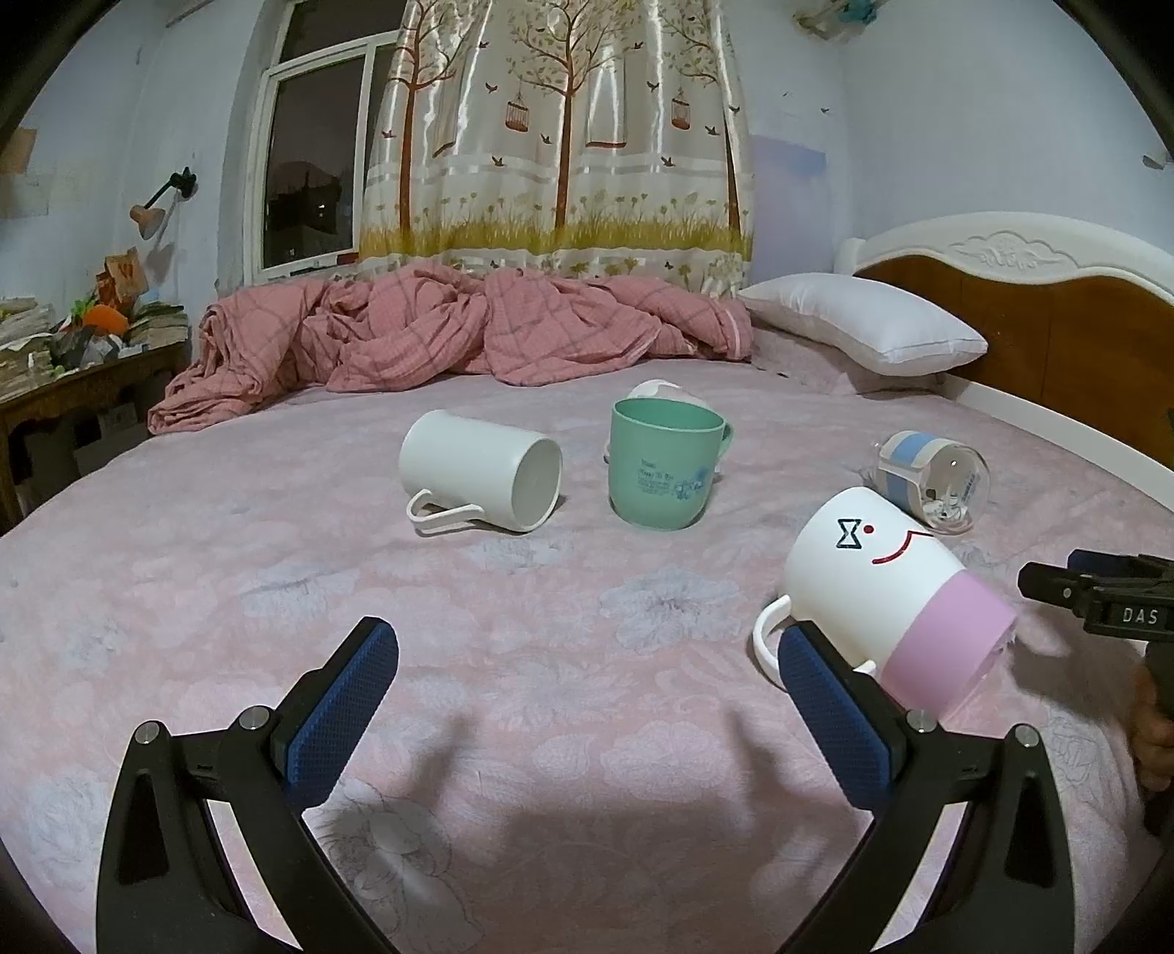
* **the plain white mug width, estimated (metres):** 0.08
* **Euclidean distance the white pillow located at (866, 327) to the plain white mug located at (481, 481) (metres):** 0.85
* **the plain white mug long side (metres):** 0.13
* **the pink quilt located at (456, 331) or the plain white mug in front:** plain white mug
* **the green cup located at (665, 467) / the pink quilt distance (metres):** 0.79
